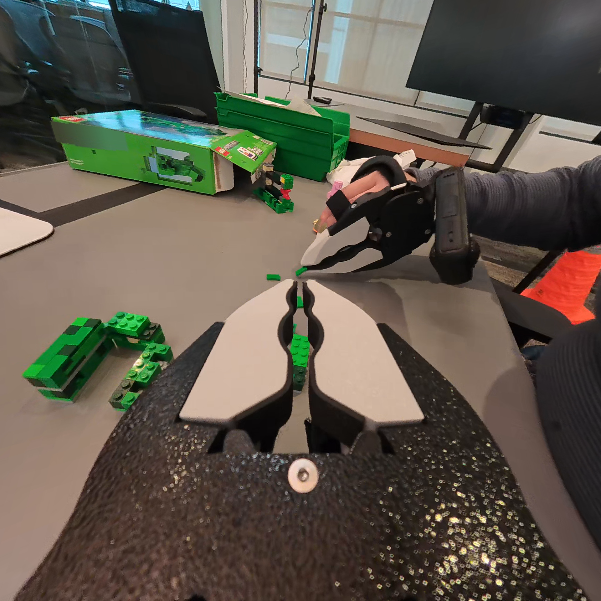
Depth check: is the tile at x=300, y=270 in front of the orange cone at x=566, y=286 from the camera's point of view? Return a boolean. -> True
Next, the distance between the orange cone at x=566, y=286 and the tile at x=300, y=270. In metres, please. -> Roughly 1.757 metres.
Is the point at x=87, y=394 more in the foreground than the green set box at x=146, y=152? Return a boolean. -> True
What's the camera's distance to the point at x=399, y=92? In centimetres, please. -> Roughly 325.2 centimetres.
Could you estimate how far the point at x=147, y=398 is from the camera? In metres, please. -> Roughly 0.068 metres.
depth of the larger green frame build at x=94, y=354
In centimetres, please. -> Roughly 18.3 centimetres.
